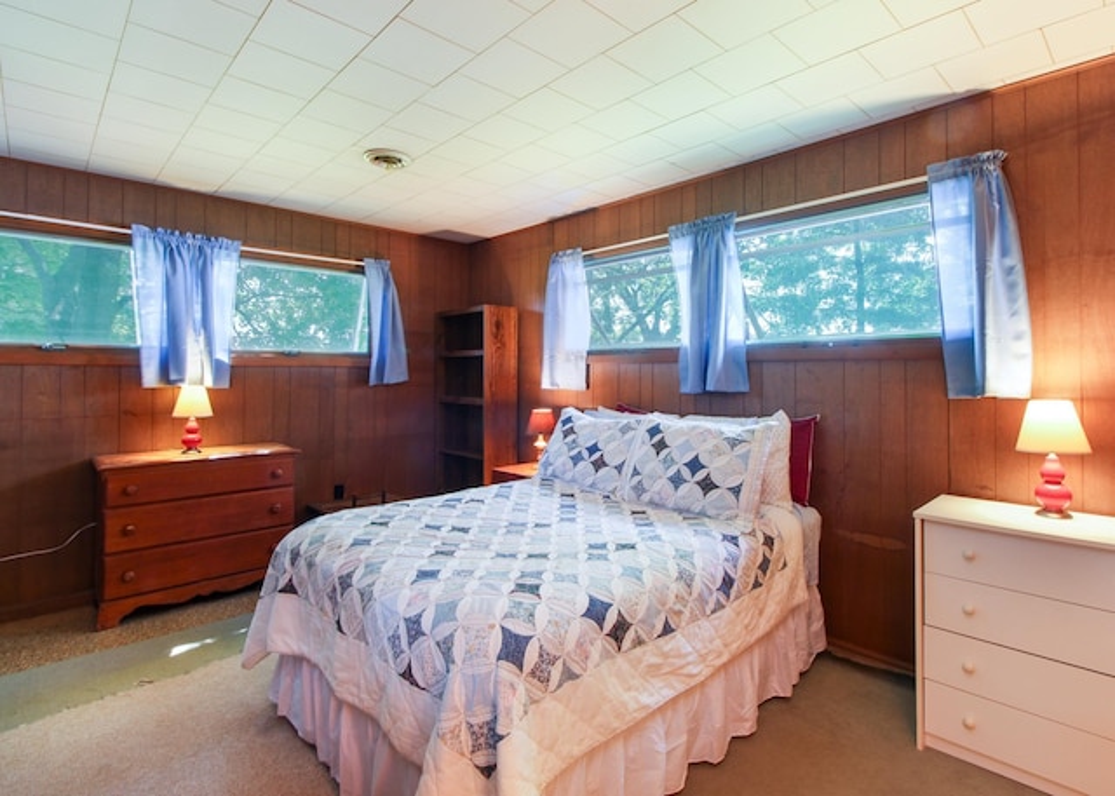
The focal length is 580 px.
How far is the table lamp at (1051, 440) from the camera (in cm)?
194.9
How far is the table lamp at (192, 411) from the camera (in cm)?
330.7
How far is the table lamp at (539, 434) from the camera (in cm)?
377.1
